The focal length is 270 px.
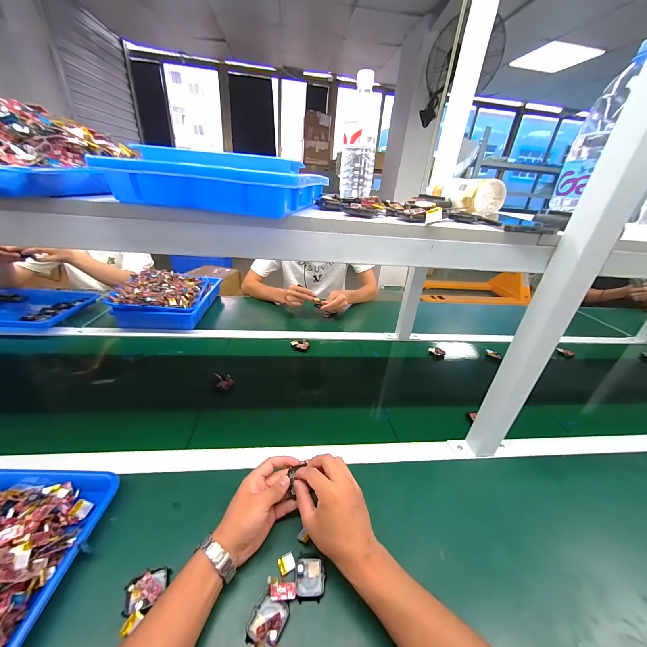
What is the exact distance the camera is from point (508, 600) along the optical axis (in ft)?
1.15

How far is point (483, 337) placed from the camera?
78.8 cm

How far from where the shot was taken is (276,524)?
15.82 inches

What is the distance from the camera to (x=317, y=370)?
4.199 ft

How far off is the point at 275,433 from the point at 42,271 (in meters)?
1.14

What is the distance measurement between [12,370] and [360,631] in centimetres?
185.0

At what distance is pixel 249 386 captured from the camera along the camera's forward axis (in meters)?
1.35

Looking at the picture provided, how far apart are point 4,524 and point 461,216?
716 mm

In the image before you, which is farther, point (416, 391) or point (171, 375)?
point (171, 375)

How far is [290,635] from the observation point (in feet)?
1.01

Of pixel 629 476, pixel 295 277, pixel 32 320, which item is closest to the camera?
pixel 629 476

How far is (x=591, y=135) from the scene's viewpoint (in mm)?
400

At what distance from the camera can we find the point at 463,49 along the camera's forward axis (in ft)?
1.95

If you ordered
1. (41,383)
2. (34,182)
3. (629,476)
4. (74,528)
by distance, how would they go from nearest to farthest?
(34,182)
(74,528)
(629,476)
(41,383)

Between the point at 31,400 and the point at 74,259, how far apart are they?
44.33 inches

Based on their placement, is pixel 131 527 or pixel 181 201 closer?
pixel 181 201

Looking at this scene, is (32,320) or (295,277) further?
(295,277)

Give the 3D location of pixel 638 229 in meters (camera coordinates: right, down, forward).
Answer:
(0.714, -0.212, 0.617)

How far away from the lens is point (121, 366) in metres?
1.13

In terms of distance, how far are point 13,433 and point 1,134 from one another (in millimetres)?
1661

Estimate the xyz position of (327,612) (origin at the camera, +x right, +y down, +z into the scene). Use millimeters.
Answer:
(5, 345, 326)

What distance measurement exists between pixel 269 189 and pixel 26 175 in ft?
0.73

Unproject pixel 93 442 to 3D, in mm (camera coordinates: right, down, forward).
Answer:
(-1312, 679, 1558)
